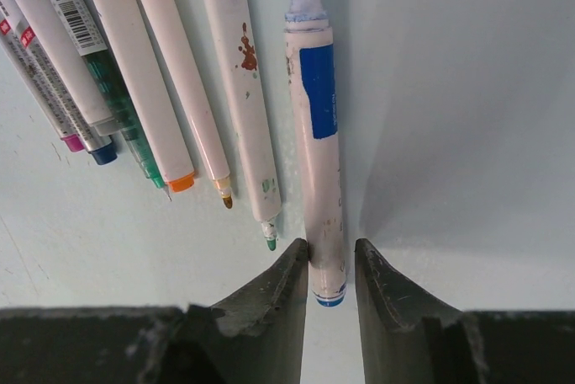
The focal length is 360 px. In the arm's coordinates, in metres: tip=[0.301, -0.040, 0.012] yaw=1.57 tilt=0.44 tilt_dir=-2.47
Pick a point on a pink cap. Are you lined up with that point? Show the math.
Pink cap: pixel (72, 141)
Where the gripper would land: (329, 246)
Gap right in the picture ≈ -0.115 m
Gap up in the picture ≈ 0.037 m
Picture right, in the arm's axes = (cos(yaw), sin(yaw)) = (cos(1.57), sin(1.57)) = (0.001, 1.000)
Picture up, in the arm's axes = (-sin(yaw), cos(yaw)) = (-1.000, 0.001)
Move = gap right × picture right + gap up × picture up = -0.115 × (0.001, 1.000) + 0.037 × (-1.000, 0.001) = (-0.037, -0.115) m
Target = tip + move = (0.301, -0.040) + (-0.037, -0.115) = (0.264, -0.155) m
Distance to move = √((-0.037)² + (-0.115)²) = 0.121 m
Lined up (within 0.02 m)? 0.121 ≥ 0.02, so no
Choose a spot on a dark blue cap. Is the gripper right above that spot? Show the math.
Dark blue cap: pixel (104, 155)
Where the gripper would land: (329, 246)
Gap right in the picture ≈ -0.103 m
Gap up in the picture ≈ 0.030 m
Picture right, in the arm's axes = (cos(yaw), sin(yaw)) = (cos(1.57), sin(1.57)) = (0.001, 1.000)
Picture up, in the arm's axes = (-sin(yaw), cos(yaw)) = (-1.000, 0.001)
Move = gap right × picture right + gap up × picture up = -0.103 × (0.001, 1.000) + 0.030 × (-1.000, 0.001) = (-0.030, -0.103) m
Target = tip + move = (0.301, -0.040) + (-0.030, -0.103) = (0.271, -0.143) m
Distance to move = √((-0.030)² + (-0.103)²) = 0.107 m
Lined up (within 0.02 m)? 0.107 ≥ 0.02, so no
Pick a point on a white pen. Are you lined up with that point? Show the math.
White pen: pixel (245, 67)
Where the gripper would land: (329, 246)
Gap right in the picture ≈ -0.026 m
Gap up in the picture ≈ 0.070 m
Picture right, in the arm's axes = (cos(yaw), sin(yaw)) = (cos(1.57), sin(1.57)) = (0.001, 1.000)
Picture up, in the arm's axes = (-sin(yaw), cos(yaw)) = (-1.000, 0.001)
Move = gap right × picture right + gap up × picture up = -0.026 × (0.001, 1.000) + 0.070 × (-1.000, 0.001) = (-0.070, -0.026) m
Target = tip + move = (0.301, -0.040) + (-0.070, -0.026) = (0.231, -0.066) m
Distance to move = √((-0.070)² + (-0.026)²) = 0.075 m
Lined up (within 0.02 m)? 0.075 ≥ 0.02, so no
